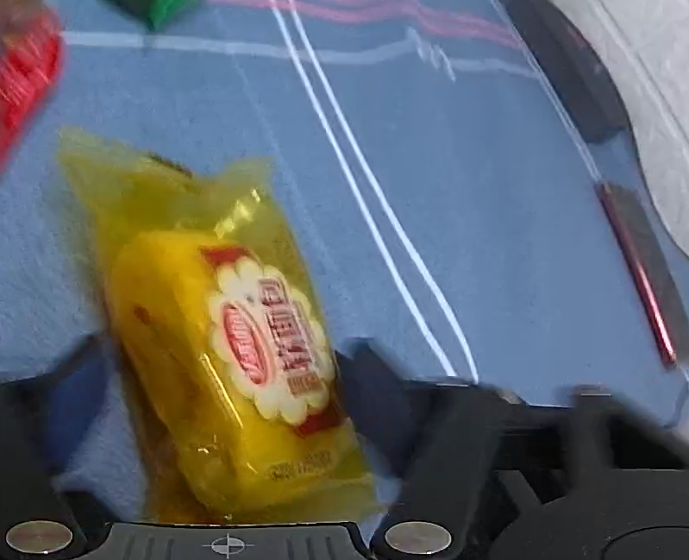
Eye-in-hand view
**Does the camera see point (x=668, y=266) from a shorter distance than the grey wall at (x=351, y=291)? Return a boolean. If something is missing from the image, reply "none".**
none

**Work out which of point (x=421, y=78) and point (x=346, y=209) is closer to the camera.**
point (x=346, y=209)

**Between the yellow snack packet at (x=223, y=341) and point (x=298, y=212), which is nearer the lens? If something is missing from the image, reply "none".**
yellow snack packet at (x=223, y=341)

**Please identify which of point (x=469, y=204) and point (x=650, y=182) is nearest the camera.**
point (x=469, y=204)

